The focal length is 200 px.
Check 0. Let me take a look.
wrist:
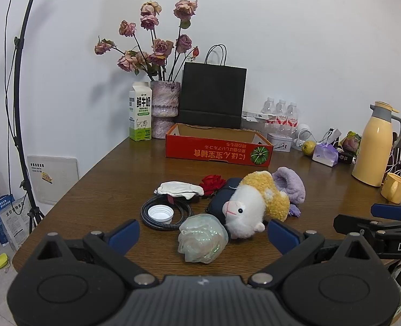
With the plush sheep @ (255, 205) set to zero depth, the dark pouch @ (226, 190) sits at 9.9 cm.
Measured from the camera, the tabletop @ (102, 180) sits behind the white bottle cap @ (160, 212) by 11.9 cm.
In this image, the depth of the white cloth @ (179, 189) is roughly 33.8 cm.
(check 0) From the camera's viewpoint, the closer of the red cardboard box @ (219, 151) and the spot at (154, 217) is the spot at (154, 217).
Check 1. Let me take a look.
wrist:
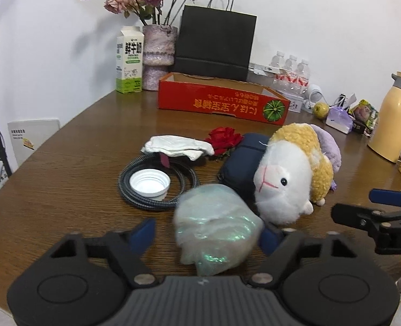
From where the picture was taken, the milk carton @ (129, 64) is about 56.9 cm away.
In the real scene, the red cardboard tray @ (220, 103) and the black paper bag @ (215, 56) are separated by 27.2 cm, point to point.
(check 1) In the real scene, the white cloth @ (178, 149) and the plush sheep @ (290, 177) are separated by 11.7 cm, point to point.
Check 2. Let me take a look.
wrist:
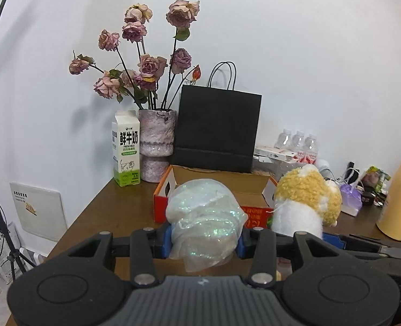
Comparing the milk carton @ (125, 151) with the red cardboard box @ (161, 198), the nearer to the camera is the red cardboard box.
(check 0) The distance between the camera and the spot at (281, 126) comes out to 88.5 cm.
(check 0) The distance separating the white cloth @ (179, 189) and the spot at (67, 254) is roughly 27.5 cm.
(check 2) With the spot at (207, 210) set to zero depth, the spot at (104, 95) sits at 34.9 cm.
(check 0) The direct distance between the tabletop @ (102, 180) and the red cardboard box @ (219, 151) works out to 33.6 cm.
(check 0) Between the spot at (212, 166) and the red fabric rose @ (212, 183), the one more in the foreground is the red fabric rose @ (212, 183).
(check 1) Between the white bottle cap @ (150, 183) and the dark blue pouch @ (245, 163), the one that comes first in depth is the white bottle cap.
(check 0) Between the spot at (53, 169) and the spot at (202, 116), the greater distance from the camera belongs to the spot at (53, 169).
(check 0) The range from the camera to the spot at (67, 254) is 6.4 cm.
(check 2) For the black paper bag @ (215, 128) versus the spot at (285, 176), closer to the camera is the spot at (285, 176).
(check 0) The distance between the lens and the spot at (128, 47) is 78.6 cm.
